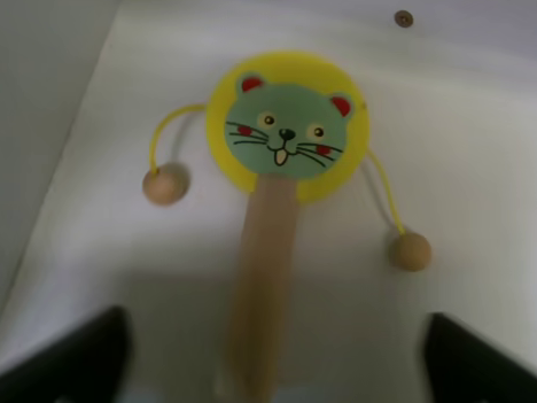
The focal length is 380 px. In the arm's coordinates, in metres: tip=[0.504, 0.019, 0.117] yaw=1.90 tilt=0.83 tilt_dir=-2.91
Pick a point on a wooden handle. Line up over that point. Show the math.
Wooden handle: at (269, 232)
Spot straight below the gripper: (275, 315)
Offset right in the image ≈ -0.002 m
Offset up in the image ≈ 0.024 m
Image right, in the arm's axes = (cos(yaw), sin(yaw)) = (cos(1.90), sin(1.90)) = (-0.323, 0.946)
Image up, in the arm's axes = (-sin(yaw), cos(yaw)) = (-0.946, -0.323)
Move = offset right × image right + offset up × image up = -0.002 × (-0.323, 0.946) + 0.024 × (-0.946, -0.323) = (-0.022, -0.010) m
Goal = tip + move = (0.504, 0.019) + (-0.022, -0.010) = (0.482, 0.009) m
Length of the move = √((-0.022)² + (-0.010)²) = 0.024 m
Already lined up (within 0.02 m)? 0.024 ≥ 0.02, so no
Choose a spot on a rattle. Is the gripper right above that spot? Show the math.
Rattle: at (286, 109)
Spot straight below the gripper: (275, 315)
Offset right in the image ≈ 0.002 m
Offset up in the image ≈ 0.065 m
Image right, in the arm's axes = (cos(yaw), sin(yaw)) = (cos(1.90), sin(1.90)) = (-0.323, 0.946)
Image up, in the arm's axes = (-sin(yaw), cos(yaw)) = (-0.946, -0.323)
Move = offset right × image right + offset up × image up = 0.002 × (-0.323, 0.946) + 0.065 × (-0.946, -0.323) = (-0.062, -0.019) m
Goal = tip + move = (0.504, 0.019) + (-0.062, -0.019) = (0.442, 0.000) m
Length of the move = √((-0.062)² + (-0.019)²) = 0.065 m
Lined up (within 0.02 m)? 0.065 ≥ 0.02, so no
